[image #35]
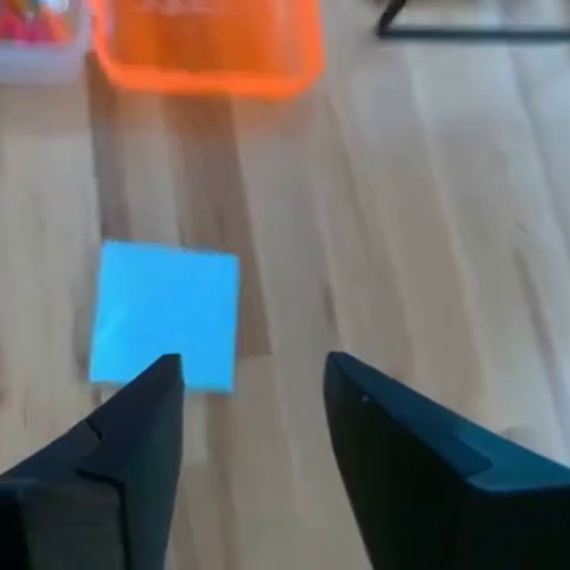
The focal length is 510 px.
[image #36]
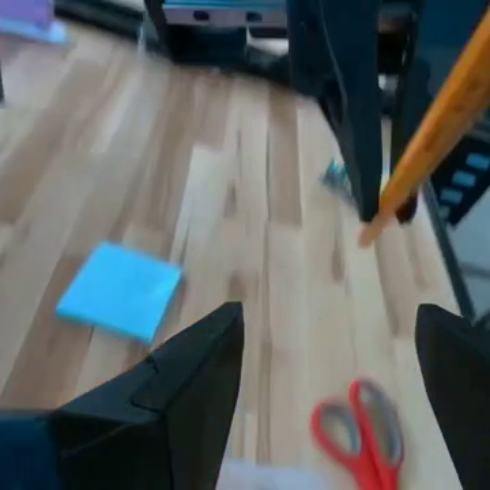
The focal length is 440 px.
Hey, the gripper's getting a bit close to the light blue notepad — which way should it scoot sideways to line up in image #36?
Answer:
left
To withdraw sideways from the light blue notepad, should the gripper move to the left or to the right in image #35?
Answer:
right
